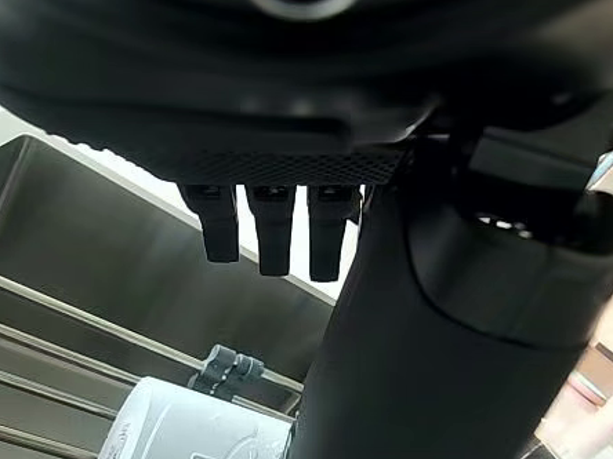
between the point at column 463, row 57 and the point at column 51, row 225 which is further from camera
=> The point at column 51, row 225
How much greater is the camera distance to the point at column 126, row 239 than to the point at column 493, row 455, in mm?
=> 330 millimeters
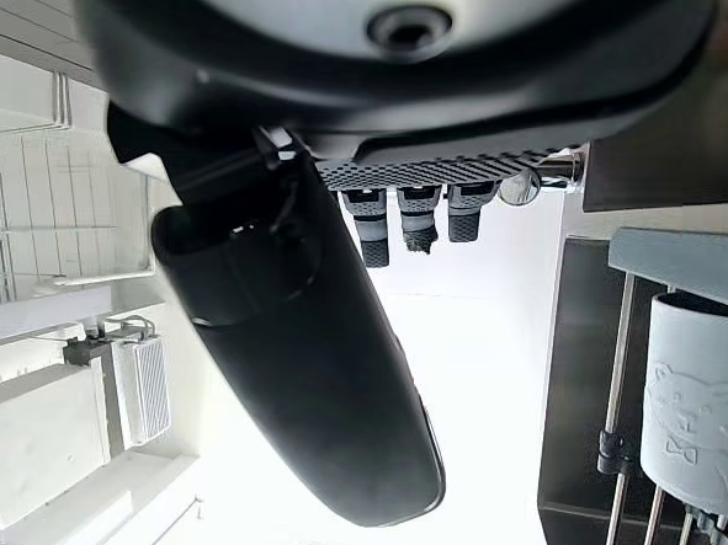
between the point at column 287, row 165 and the point at column 73, row 311 which is further from camera
=> The point at column 73, row 311
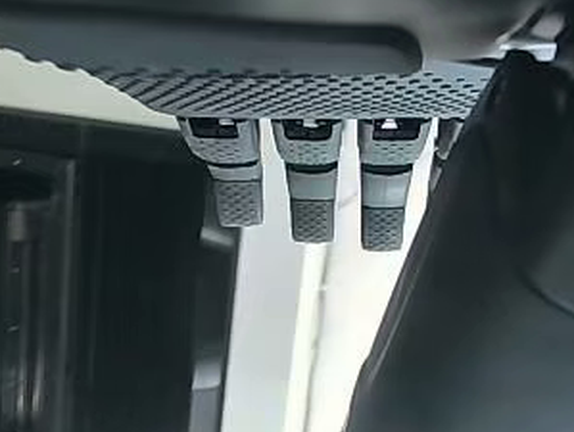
between the point at column 4, row 68 and the point at column 555, row 83 which is further from camera
=> The point at column 4, row 68
